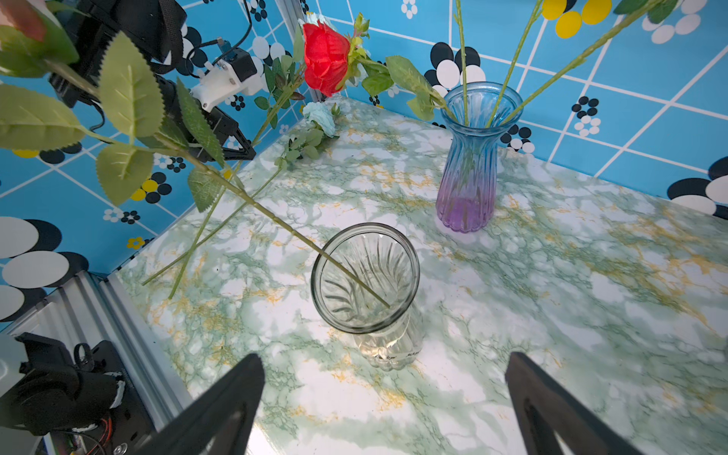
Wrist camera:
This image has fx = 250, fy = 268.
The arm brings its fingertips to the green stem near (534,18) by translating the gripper 7 in right, 6 in up and 11 in forward.
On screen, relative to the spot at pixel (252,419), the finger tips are higher.
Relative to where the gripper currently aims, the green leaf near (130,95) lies 6 in left and 3 in up.
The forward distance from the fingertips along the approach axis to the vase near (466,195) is 12 in.
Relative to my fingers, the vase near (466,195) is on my right.
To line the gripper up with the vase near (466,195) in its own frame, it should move 5 in right and 2 in down.
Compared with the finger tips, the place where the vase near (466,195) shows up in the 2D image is higher.
